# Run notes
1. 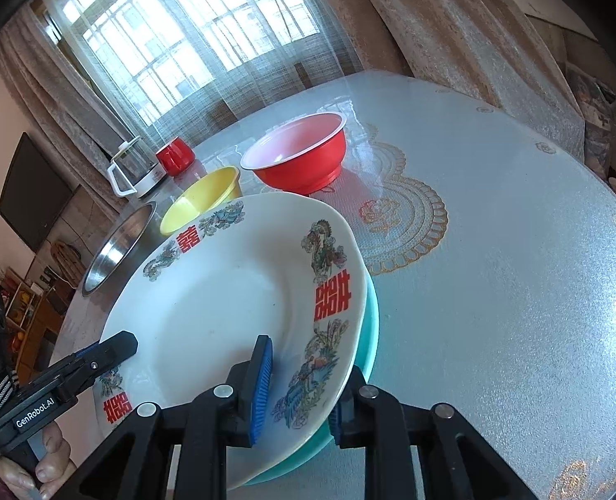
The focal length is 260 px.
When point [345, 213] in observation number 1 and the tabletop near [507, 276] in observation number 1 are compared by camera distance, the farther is point [345, 213] in observation number 1.
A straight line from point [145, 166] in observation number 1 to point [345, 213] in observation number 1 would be 27 inches long.
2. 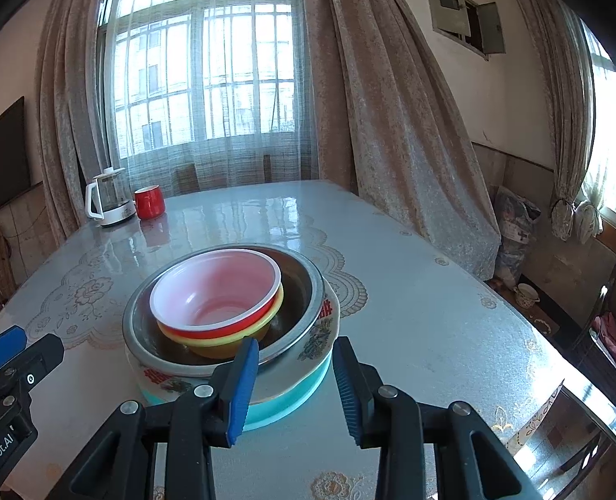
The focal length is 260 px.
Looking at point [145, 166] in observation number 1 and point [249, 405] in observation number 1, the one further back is point [145, 166] in observation number 1.
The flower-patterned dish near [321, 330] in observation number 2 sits 8 inches from the camera.
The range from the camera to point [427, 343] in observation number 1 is 5 inches.
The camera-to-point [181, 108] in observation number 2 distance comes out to 39 inches.
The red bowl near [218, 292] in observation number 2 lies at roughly 10 inches from the camera.
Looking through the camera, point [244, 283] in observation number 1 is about 7 inches away.
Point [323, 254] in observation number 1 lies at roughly 5 inches from the camera.
